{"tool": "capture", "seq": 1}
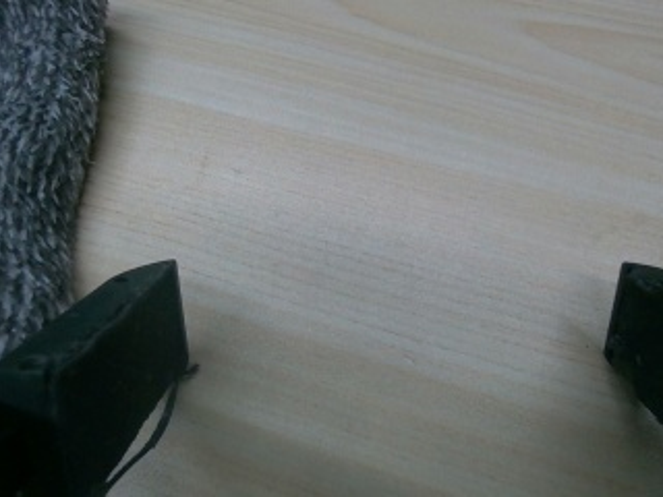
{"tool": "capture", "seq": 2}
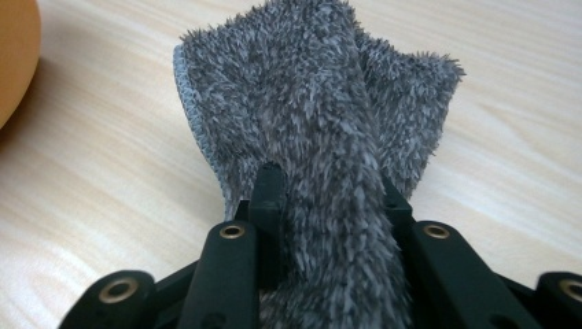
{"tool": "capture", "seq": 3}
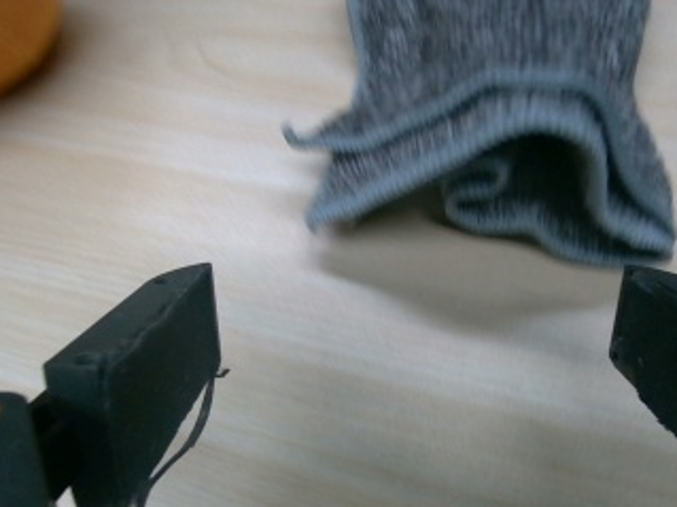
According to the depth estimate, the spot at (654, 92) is 16.5 centimeters from the camera.
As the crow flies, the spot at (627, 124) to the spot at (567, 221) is 3.3 centimeters.
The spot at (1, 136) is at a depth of 18.7 centimeters.
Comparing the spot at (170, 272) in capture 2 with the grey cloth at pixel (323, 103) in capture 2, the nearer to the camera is the grey cloth at pixel (323, 103) in capture 2.
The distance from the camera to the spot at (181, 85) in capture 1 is 13.8 centimeters.
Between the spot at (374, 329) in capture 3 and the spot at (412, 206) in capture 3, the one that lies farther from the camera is the spot at (412, 206) in capture 3.
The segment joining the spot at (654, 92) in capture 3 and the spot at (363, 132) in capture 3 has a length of 12.1 centimeters.
